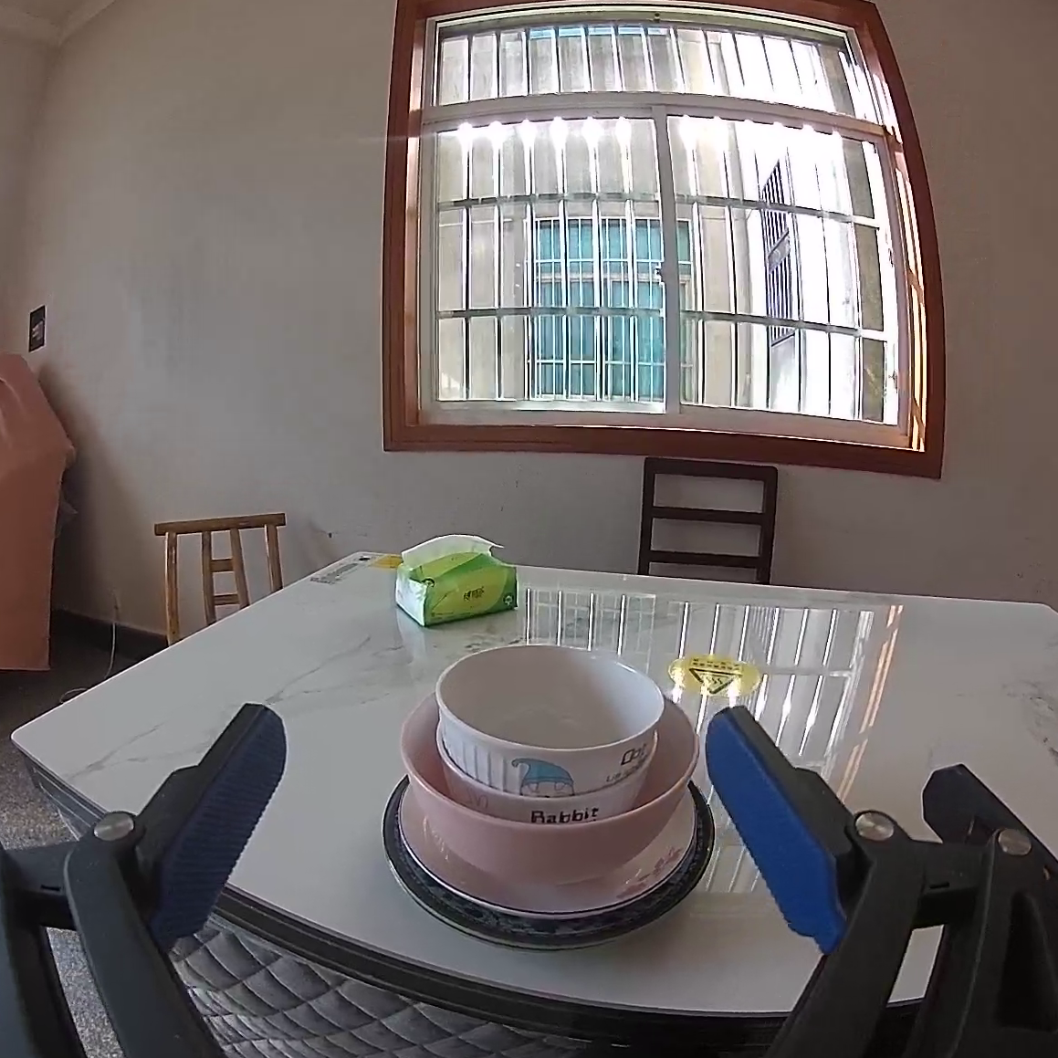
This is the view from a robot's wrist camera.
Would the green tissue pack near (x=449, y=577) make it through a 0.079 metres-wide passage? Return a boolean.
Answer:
false
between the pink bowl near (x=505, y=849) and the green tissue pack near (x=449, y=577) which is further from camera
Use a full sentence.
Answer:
Of the pink bowl near (x=505, y=849) and the green tissue pack near (x=449, y=577), the more remote from the camera is the green tissue pack.
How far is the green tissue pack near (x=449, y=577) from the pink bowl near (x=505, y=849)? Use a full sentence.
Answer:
As the crow flies, the green tissue pack near (x=449, y=577) to the pink bowl near (x=505, y=849) is 48.3 centimetres.
